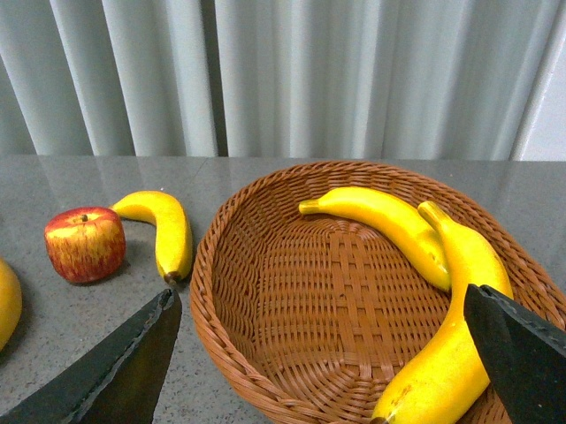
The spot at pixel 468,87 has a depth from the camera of 58.9 cm.
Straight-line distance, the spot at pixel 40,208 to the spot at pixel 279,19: 45.1 cm.
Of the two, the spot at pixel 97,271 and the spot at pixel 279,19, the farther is the spot at pixel 279,19.
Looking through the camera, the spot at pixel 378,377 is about 24.2 cm away.
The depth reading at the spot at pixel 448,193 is 36.7 cm.
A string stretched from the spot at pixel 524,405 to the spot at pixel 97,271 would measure 34.6 cm.
